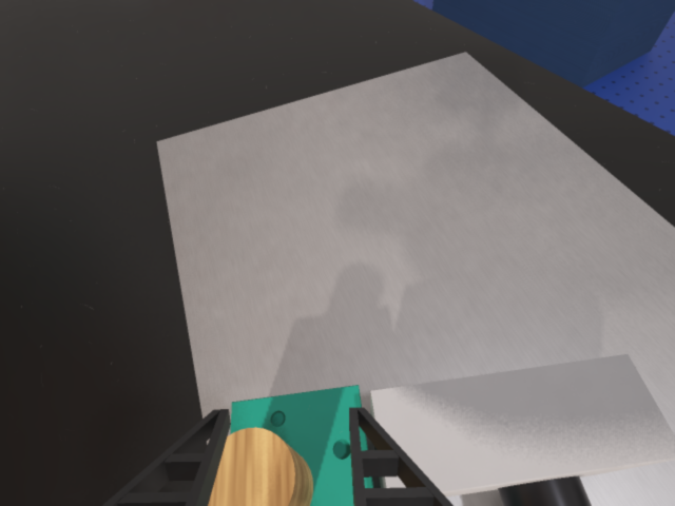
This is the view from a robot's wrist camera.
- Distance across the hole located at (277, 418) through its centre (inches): 0.3 in
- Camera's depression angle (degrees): 55 degrees
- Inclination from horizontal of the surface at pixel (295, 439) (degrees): 0 degrees
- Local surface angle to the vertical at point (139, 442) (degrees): 90 degrees
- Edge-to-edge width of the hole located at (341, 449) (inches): 0.3 in
